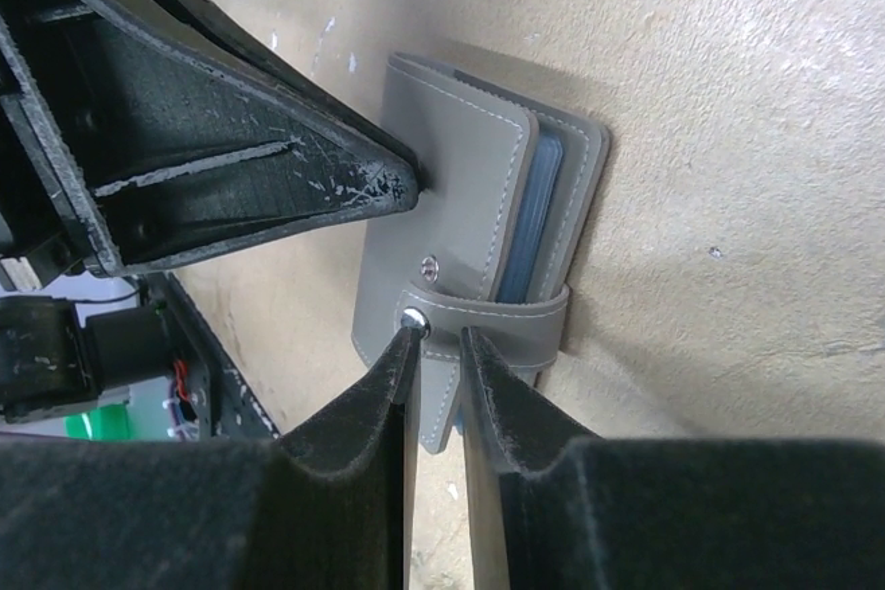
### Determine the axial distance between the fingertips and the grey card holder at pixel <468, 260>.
18 millimetres

